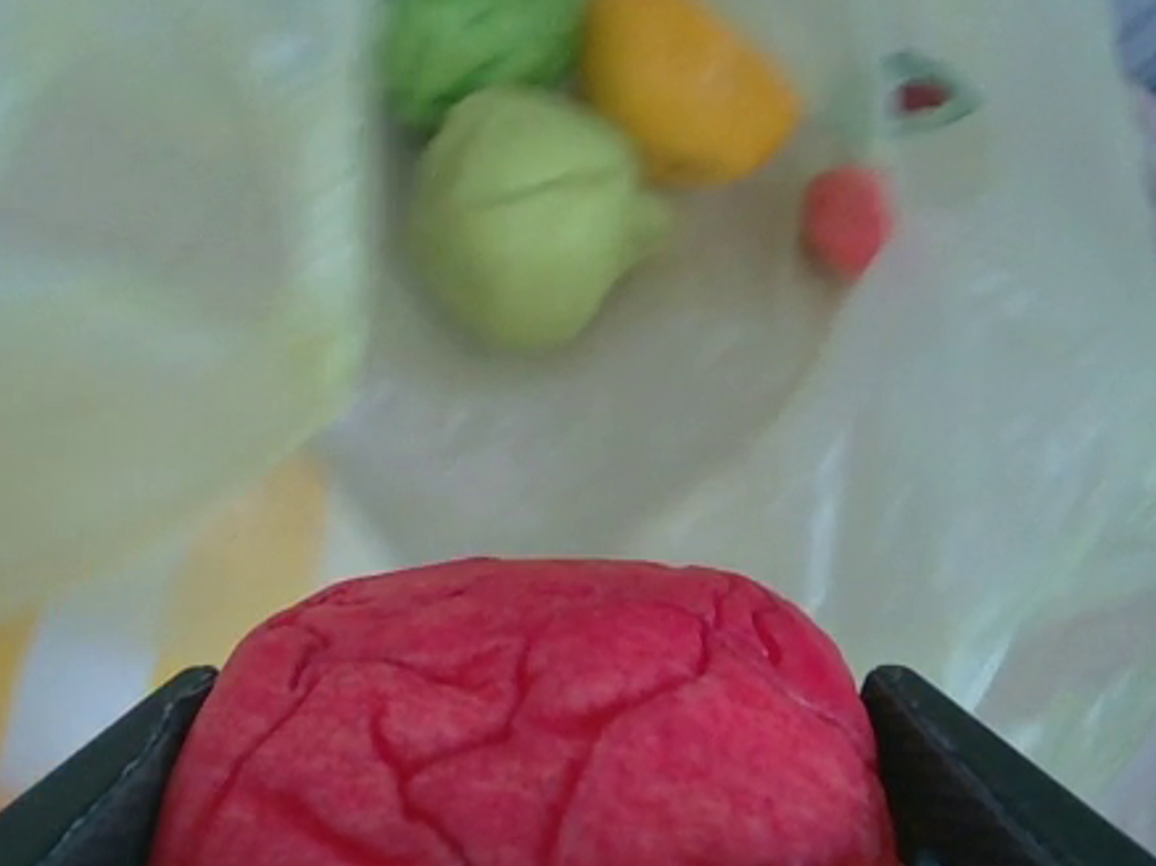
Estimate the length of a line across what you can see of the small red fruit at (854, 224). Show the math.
Actual size ≈ 3.2 cm
Edge pixels: (807, 201), (885, 240)
Apparent size = √((885 - 807)² + (240 - 201)²) = 87 px
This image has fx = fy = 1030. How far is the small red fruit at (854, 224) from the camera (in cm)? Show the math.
Distance = focal length · actual size / apparent size = 1030 · 3.2 / 87 = 37.9 cm
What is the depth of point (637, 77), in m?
0.318
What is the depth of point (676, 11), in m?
0.312
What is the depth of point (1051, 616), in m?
0.342
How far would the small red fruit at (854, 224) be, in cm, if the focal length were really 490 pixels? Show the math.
Distance = focal length · actual size / apparent size = 490 · 3.2 / 87 = 18.0 cm
